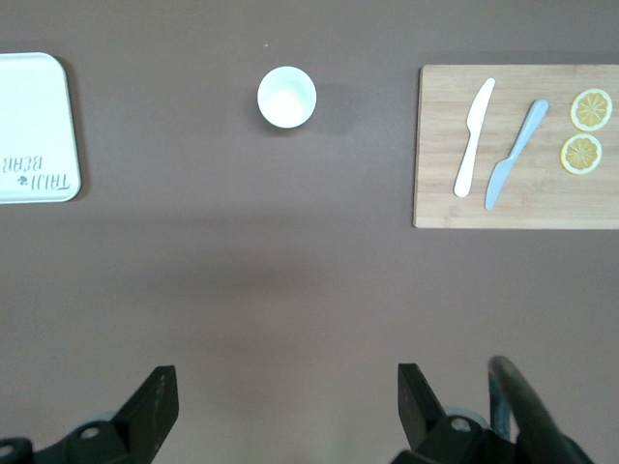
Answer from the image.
[request] please estimate depth for the spot at (28, 414)
In centimeters, please. Round it.
[reply] 66 cm
[request] Relative to the camera, is the spot at (516, 17) nearer than the spot at (188, 348)?
[reply] Yep
[request] Let me check the distance from the spot at (188, 348) to the spot at (28, 414). In centimeters, please. Round it.
[reply] 32 cm
[request] Would you say the spot at (63, 355) or the spot at (553, 77) is farther from the camera?
[reply] The spot at (63, 355)
[request] Less than 78 cm from the camera: is that where the spot at (438, 242) is?
[reply] Yep
[request] how far away is the spot at (553, 77) from the spot at (438, 242)
In centimeters, please. Round it.
[reply] 29 cm
[request] For this image, determine the depth of the spot at (142, 72). In centimeters, please. Round it.
[reply] 56 cm
[request] Based on this photo, what's the distance between the spot at (63, 355) and the spot at (516, 17) in centimeters? Round it.
[reply] 90 cm
